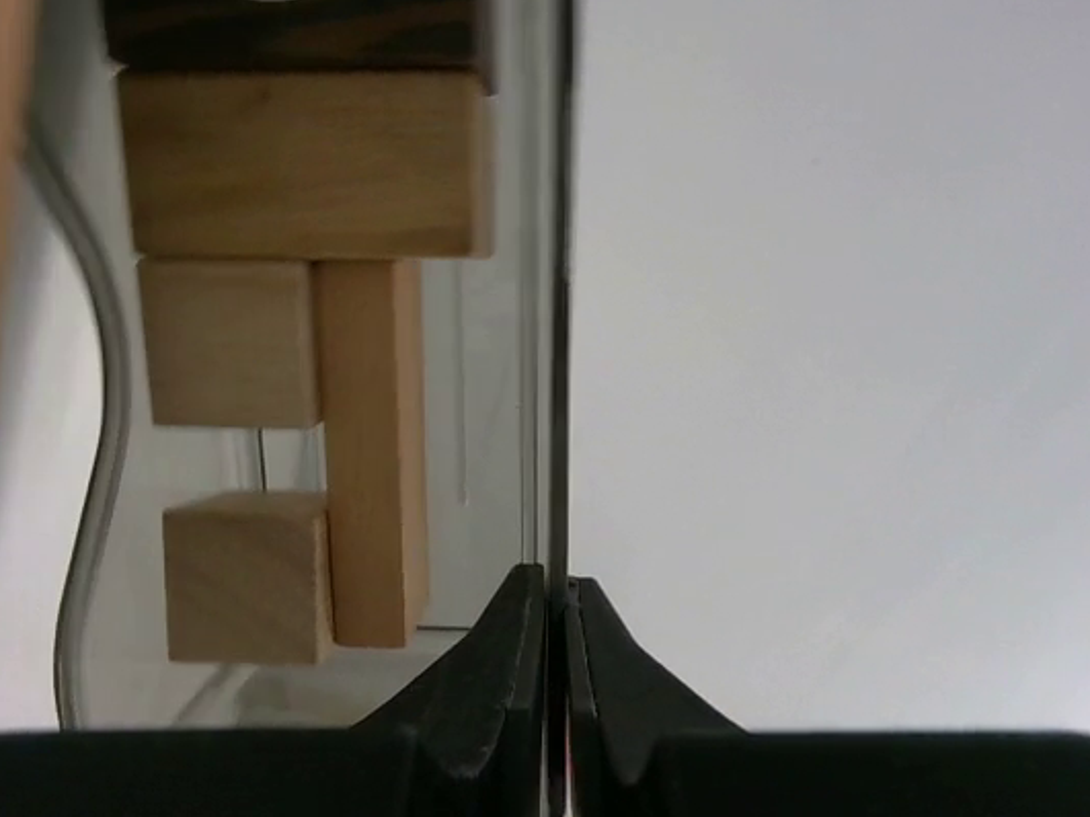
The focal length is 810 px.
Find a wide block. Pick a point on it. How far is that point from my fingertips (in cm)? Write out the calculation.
Where the fingertips would meet: pixel (547, 585), depth ≈ 14.9 cm
Wide block: pixel (364, 165), depth ≈ 12.5 cm
Forward = object depth − fingertip depth = 12.5 − 14.9 = -2.4 cm
Right of the fingertips ≈ -2.8 cm
Down from the fingertips ≈ -6.9 cm
Distance = √(forward² + right² + down²) = √((-2.4)² + (-2.8)² + (-6.9)²) = 7.8 cm
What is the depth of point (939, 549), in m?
0.574
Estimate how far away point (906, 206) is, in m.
0.513
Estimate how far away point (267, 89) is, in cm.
12.2
